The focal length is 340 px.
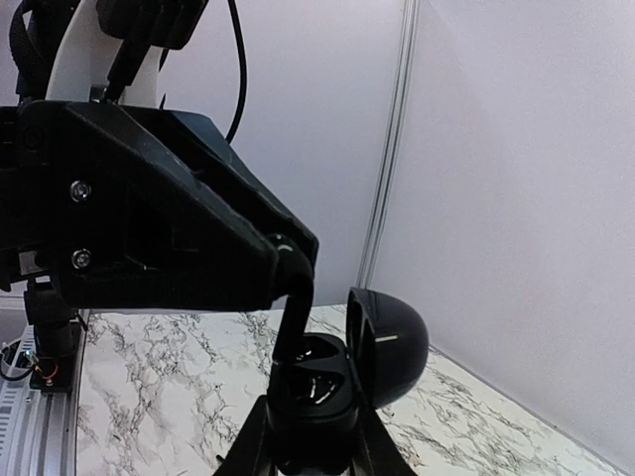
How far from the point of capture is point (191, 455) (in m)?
0.34

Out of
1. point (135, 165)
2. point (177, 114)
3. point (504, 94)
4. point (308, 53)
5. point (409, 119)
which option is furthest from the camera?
point (409, 119)

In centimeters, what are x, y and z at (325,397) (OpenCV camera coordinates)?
(0.4, 3.8, 7.5)

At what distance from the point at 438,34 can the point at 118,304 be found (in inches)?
38.29

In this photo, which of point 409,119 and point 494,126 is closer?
point 494,126

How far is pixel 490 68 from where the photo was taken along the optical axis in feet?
2.09

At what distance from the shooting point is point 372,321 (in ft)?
0.24

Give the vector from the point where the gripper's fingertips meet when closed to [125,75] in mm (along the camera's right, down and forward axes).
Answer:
(-71, -113, 14)

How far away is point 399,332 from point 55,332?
0.55 metres

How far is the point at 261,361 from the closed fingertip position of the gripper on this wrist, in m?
0.53

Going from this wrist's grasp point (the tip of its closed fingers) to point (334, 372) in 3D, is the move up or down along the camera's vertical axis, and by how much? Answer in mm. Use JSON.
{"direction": "up", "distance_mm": 17}

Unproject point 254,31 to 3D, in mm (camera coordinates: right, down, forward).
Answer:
(-121, -458, 667)

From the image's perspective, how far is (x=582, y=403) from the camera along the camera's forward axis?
42.6 cm

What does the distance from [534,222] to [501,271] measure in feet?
0.40

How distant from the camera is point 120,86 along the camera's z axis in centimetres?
11.1

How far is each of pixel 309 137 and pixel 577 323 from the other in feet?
2.33

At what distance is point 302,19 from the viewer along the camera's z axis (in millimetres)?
709

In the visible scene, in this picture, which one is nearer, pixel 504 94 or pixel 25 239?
pixel 25 239

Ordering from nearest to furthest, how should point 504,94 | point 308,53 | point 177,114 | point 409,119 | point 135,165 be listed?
1. point 135,165
2. point 177,114
3. point 504,94
4. point 308,53
5. point 409,119

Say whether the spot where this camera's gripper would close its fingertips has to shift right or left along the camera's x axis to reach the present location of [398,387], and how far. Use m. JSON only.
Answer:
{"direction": "right", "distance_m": 0.019}

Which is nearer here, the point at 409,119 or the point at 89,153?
the point at 89,153

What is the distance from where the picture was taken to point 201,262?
7.8cm

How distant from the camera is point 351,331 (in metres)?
0.09

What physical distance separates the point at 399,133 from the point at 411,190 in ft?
0.58

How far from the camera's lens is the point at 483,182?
2.197 feet

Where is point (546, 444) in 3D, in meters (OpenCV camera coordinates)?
(0.397, 0.349, 0.399)

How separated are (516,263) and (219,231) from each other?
0.68 m
